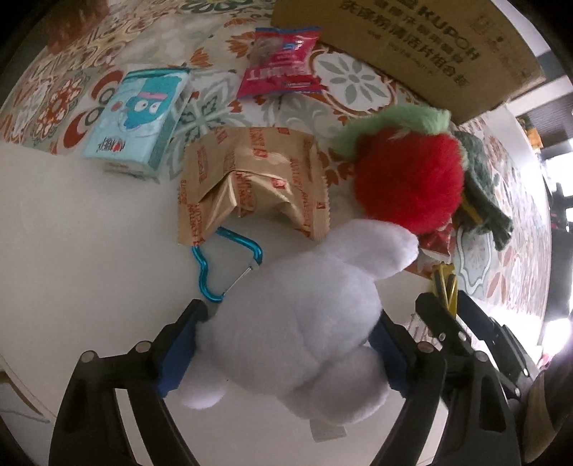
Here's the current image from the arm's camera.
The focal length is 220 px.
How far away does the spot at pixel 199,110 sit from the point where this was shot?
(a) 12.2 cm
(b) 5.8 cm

a

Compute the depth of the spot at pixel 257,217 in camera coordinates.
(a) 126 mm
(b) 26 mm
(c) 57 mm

a

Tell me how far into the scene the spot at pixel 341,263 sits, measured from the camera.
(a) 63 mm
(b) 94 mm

b

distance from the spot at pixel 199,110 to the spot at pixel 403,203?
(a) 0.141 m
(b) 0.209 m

a

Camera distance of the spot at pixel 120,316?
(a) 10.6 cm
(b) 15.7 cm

a

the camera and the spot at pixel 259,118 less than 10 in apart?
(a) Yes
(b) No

a

